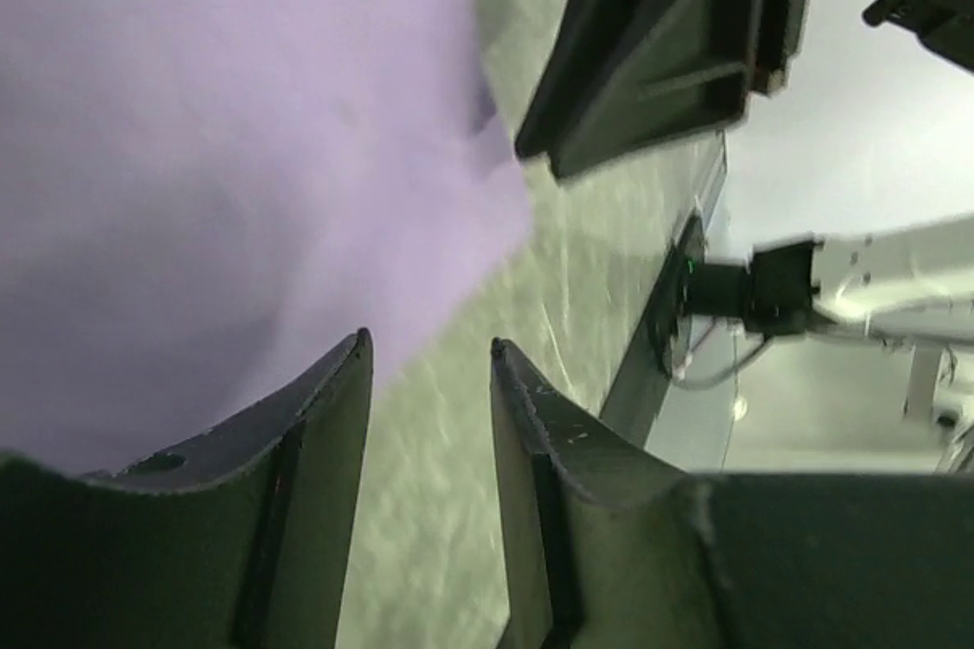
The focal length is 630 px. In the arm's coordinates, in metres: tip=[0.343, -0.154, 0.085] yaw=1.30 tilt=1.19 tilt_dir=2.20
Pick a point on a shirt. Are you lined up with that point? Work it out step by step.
Shirt: pixel (183, 126)
Where the gripper would land if lowered straight down: (227, 323)
Gap right in the picture ≈ -0.016 m
Gap up in the picture ≈ 0.057 m
Picture right, in the arm's axes = (cos(yaw), sin(yaw)) = (cos(1.30), sin(1.30)) = (0.267, 0.964)
Picture up, in the arm's axes = (-sin(yaw), cos(yaw)) = (-0.964, 0.267)
Move = gap right × picture right + gap up × picture up = -0.016 × (0.267, 0.964) + 0.057 × (-0.964, 0.267) = (-0.059, 0.000) m
New position = tip + move = (0.343, -0.154) + (-0.059, 0.000) = (0.284, -0.154) m
Length of the move = √((-0.059)² + 0.000²) = 0.059 m
Lined up (within 0.02 m)? 0.059 ≥ 0.02, so no
